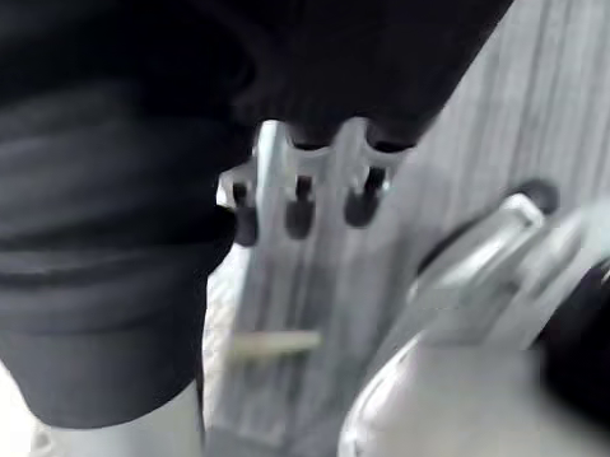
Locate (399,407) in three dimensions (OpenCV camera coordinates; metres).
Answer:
(0.038, 0.073, 0.153)

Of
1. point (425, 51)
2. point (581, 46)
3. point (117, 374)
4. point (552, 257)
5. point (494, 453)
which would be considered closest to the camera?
point (117, 374)

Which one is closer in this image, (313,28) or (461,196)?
(313,28)

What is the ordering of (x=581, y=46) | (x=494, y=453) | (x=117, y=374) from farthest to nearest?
(x=581, y=46)
(x=494, y=453)
(x=117, y=374)

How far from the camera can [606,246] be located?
0.491ft

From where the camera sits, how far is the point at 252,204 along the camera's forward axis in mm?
164

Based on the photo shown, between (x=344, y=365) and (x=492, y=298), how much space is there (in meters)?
0.480

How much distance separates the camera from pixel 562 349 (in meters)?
0.120

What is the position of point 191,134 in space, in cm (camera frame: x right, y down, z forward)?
(-1.5, -1.3, 5.3)

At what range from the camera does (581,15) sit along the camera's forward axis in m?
0.555

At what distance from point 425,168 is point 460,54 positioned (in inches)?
20.52

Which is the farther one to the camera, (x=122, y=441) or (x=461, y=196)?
(x=461, y=196)

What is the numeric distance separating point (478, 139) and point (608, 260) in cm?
48.4

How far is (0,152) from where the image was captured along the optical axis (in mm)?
41

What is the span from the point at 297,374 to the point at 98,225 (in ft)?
2.049

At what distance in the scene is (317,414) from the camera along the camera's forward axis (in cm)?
61.2

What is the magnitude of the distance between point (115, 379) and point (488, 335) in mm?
136

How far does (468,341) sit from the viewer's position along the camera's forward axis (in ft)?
0.499

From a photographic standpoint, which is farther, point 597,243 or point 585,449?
point 597,243

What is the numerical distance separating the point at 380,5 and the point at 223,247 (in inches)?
1.80

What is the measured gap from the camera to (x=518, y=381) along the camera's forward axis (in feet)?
0.392

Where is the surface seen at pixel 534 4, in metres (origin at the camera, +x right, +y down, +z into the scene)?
(0.312, -0.304, 0.570)

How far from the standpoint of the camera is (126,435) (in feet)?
0.204
